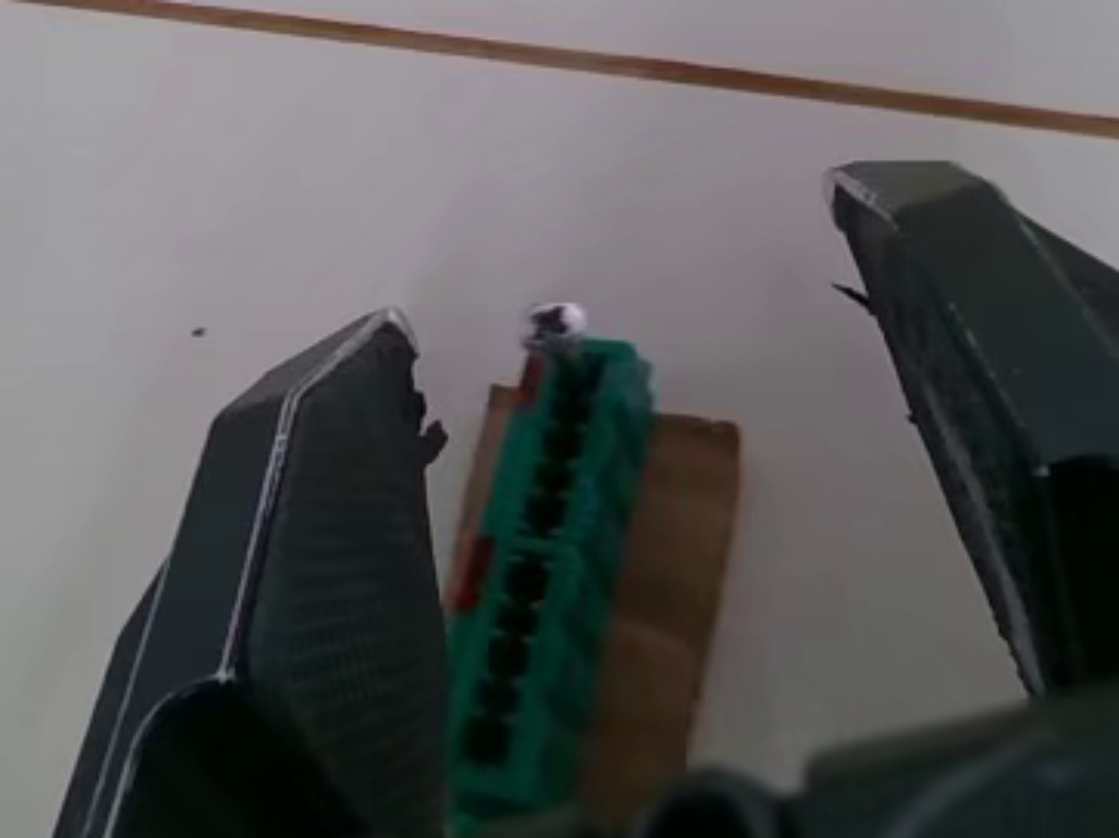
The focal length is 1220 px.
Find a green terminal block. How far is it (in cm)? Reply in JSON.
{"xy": [551, 567], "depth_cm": 10.5}
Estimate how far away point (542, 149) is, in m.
0.15
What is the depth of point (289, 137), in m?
0.17
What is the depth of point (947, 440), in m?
0.08
